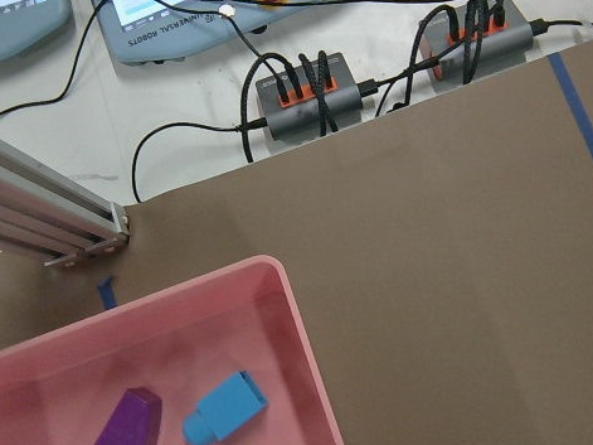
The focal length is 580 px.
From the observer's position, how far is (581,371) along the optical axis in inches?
16.43

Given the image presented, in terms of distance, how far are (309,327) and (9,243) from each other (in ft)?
0.72

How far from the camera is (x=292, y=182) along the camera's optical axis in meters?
0.47

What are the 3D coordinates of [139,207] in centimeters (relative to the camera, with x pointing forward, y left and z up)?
(47.5, 12.7, 1.2)

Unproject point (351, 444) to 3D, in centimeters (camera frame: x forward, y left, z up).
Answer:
(42.4, -4.1, -16.2)

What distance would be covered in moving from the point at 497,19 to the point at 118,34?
1.240ft

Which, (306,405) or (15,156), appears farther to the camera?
(306,405)

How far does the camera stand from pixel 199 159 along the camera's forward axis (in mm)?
598

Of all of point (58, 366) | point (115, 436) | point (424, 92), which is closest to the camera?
point (115, 436)

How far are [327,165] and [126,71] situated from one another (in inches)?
11.26

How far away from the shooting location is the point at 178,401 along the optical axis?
44.3cm

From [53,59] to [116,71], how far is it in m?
0.07

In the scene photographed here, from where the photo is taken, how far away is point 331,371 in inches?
17.18

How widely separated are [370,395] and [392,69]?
33.1cm

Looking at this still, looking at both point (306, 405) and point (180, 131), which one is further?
point (180, 131)

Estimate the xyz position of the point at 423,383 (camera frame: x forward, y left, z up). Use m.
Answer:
(0.428, -0.094, -0.119)

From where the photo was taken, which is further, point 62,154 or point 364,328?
point 62,154

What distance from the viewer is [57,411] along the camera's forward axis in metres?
0.45

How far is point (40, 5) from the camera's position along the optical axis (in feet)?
2.04

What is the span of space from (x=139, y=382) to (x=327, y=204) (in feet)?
0.66

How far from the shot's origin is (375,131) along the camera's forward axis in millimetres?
472

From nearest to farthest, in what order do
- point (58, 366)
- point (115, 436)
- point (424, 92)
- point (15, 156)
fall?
point (15, 156) < point (115, 436) < point (58, 366) < point (424, 92)

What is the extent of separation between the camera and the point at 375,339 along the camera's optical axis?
43.8 cm
